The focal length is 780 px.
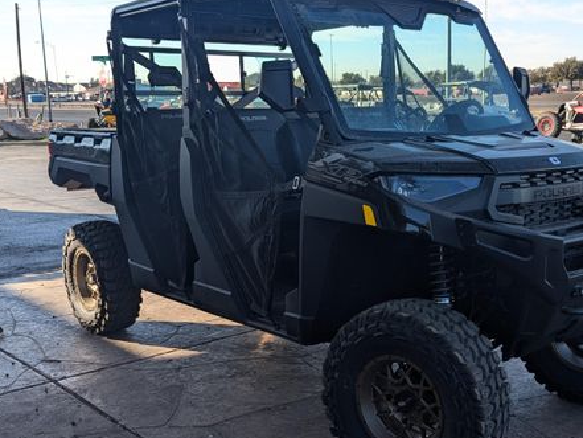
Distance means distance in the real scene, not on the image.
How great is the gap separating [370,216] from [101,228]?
307cm

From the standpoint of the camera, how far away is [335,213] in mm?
3607

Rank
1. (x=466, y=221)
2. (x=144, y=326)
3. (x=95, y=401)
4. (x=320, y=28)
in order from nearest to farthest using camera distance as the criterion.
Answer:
(x=466, y=221)
(x=320, y=28)
(x=95, y=401)
(x=144, y=326)

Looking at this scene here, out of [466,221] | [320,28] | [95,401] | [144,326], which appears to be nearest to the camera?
[466,221]

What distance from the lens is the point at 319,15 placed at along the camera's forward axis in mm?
4011

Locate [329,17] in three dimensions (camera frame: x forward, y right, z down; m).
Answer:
(4.03, 0.20, -1.03)

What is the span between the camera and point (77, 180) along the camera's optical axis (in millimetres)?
6473

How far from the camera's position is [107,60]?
5640mm

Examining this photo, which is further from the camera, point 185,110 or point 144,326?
point 144,326

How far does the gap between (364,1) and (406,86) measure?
0.49m

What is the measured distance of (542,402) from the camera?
4.53m

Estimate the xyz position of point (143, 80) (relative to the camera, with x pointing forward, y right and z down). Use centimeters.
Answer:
(538, -98, -92)

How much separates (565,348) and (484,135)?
57.4 inches

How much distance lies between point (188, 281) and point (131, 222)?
2.31ft

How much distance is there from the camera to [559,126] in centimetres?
1962

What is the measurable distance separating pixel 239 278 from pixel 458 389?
1.71 m

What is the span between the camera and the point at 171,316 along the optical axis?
6.56 meters

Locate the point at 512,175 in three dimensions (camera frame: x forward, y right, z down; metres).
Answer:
(3.41, 0.98, -0.20)

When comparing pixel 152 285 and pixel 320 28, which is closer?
pixel 320 28

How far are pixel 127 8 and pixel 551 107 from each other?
45.9 m

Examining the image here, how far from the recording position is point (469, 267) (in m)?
3.66

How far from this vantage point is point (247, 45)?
5.35 meters

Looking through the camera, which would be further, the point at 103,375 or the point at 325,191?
the point at 103,375
